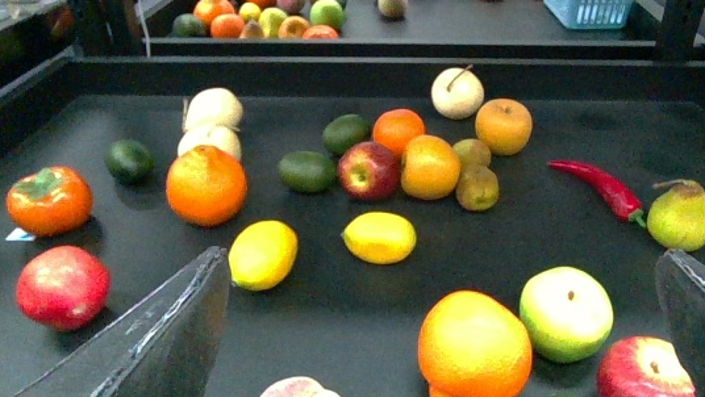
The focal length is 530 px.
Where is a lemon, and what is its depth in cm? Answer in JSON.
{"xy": [262, 253], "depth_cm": 58.0}
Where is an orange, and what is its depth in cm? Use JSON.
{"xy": [476, 354], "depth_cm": 43.4}
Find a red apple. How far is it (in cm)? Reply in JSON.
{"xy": [63, 283], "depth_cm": 50.4}
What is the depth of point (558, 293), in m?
0.503
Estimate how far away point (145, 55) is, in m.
1.185
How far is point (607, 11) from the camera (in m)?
1.464
